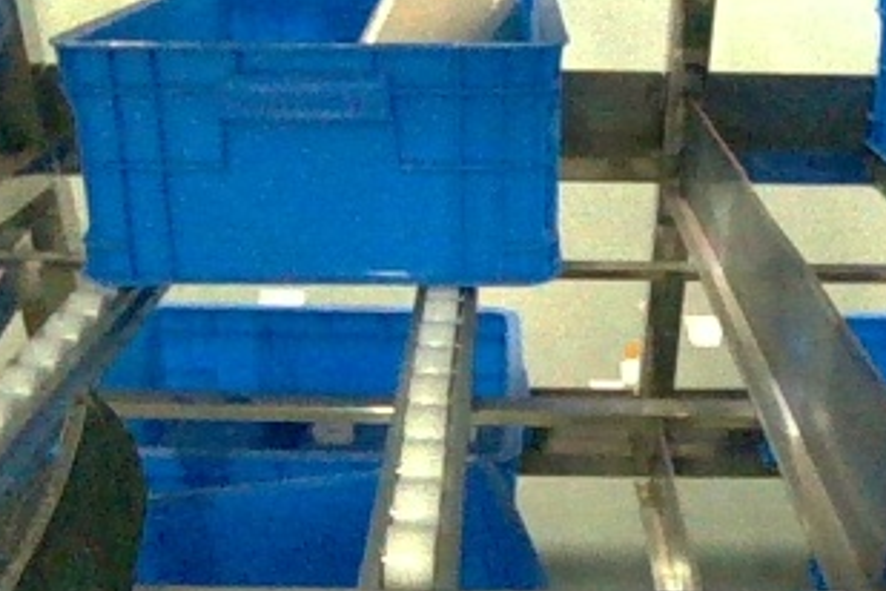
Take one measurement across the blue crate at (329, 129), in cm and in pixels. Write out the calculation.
Physical size ≈ 30.2 cm
Opposite edges: (78, 129), (557, 129)
Size in pixels = 557 - 78 = 479 px
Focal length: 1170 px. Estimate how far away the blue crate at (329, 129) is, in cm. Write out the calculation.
Distance from the camera = focal length × physical size / size in pixels = 1170 × 30.2 / 479 = 73.8 cm
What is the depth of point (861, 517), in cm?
54.0
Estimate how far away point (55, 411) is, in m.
0.673
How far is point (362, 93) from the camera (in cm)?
72.0
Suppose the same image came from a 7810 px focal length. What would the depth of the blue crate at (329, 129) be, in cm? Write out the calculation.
Distance from the camera = focal length × physical size / size in pixels = 7810 × 30.2 / 479 = 492.4 cm
